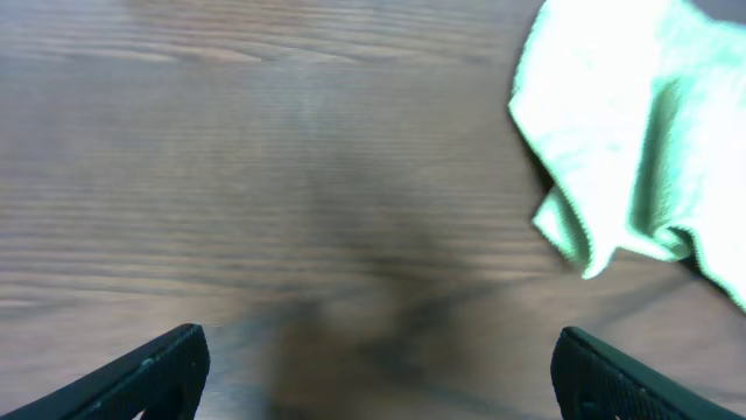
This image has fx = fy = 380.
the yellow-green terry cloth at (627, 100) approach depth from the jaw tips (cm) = 18.9
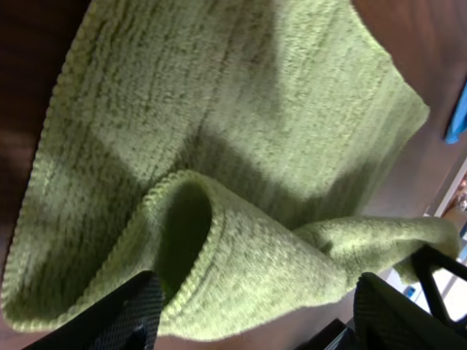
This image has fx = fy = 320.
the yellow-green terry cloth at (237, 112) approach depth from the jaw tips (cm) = 6.1
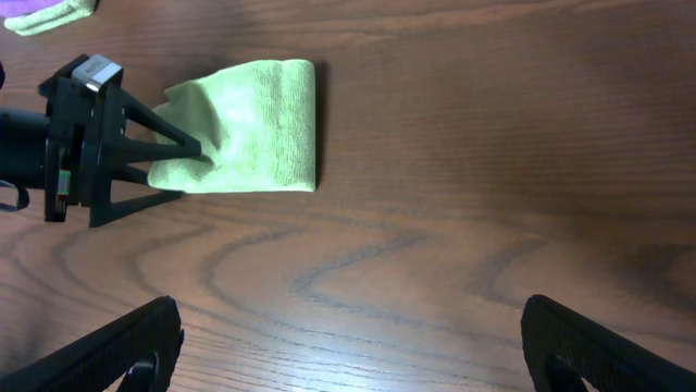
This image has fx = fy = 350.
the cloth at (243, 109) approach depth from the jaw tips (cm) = 23.0
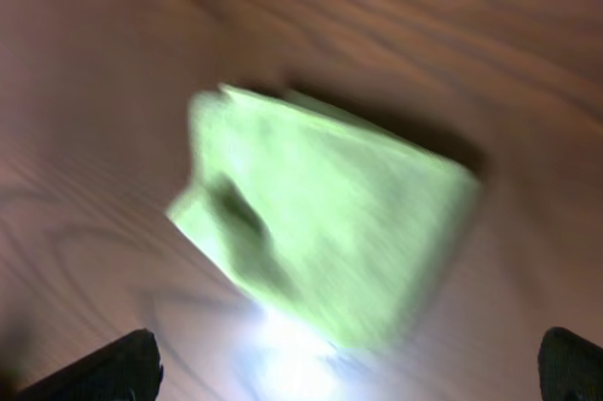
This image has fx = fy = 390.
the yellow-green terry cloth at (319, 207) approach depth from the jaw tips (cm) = 12.3
